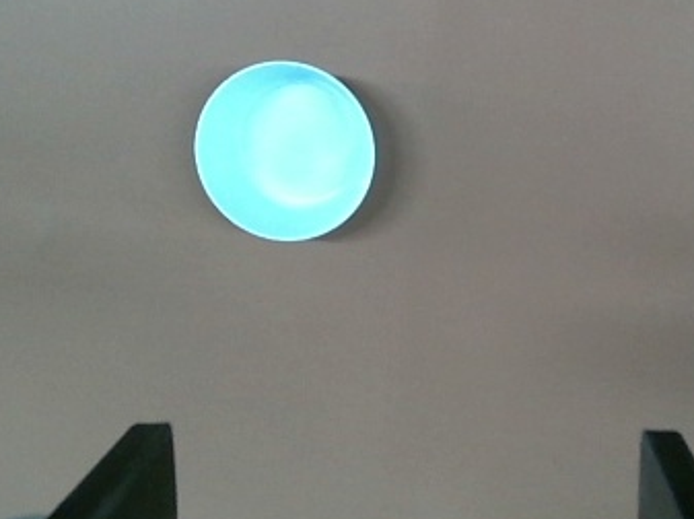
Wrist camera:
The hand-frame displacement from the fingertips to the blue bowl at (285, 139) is 4 inches left, 1 inch up and 16 inches forward.
